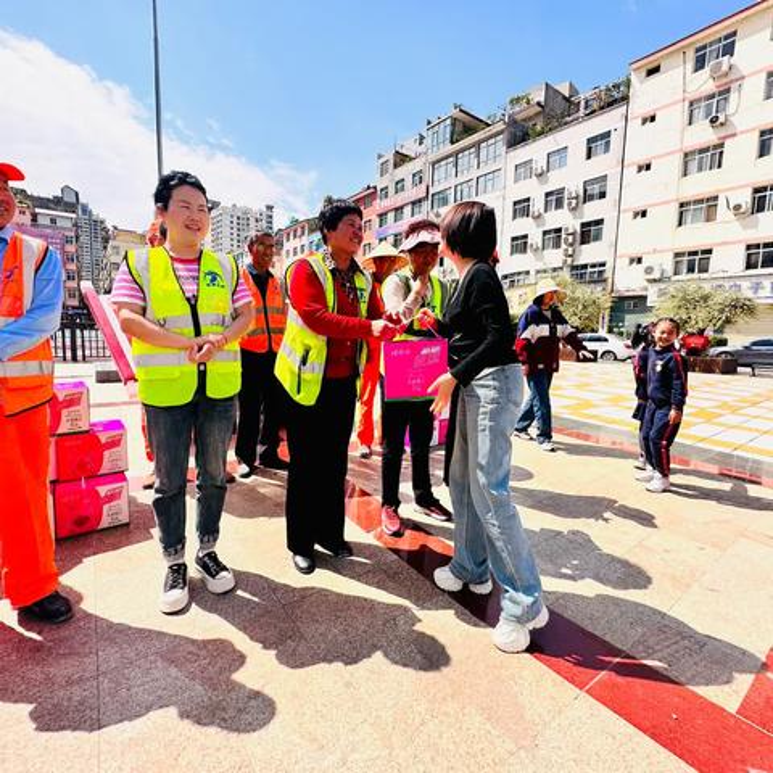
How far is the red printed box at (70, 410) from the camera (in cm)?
261.7
